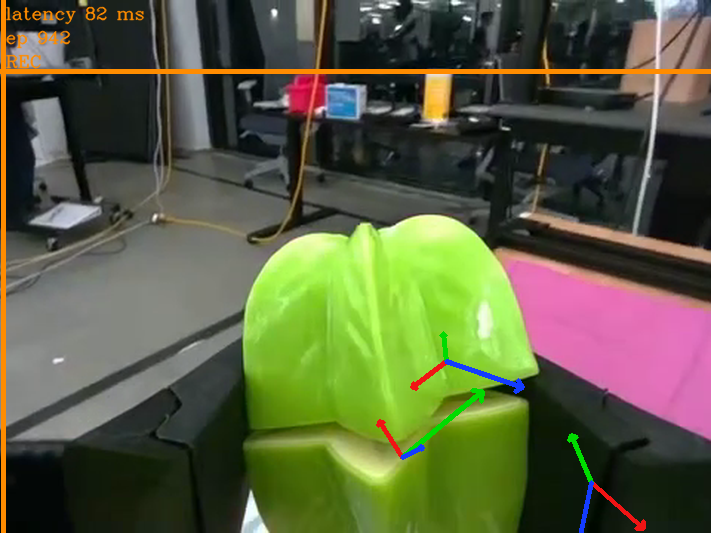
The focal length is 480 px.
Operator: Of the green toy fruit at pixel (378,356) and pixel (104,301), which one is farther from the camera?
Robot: Pixel (104,301)
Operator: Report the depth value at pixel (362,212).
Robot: Approximately 3.41 m
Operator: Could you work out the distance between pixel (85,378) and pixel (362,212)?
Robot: Approximately 2.13 m
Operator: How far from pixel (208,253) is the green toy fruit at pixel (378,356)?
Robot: Approximately 2.87 m
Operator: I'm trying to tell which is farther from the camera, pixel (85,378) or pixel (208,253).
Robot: Pixel (208,253)
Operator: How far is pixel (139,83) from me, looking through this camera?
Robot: Approximately 4.22 m
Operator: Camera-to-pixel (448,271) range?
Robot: Approximately 0.08 m
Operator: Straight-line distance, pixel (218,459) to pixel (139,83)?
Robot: Approximately 4.87 m
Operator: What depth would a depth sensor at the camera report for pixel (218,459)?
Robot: Approximately 0.07 m
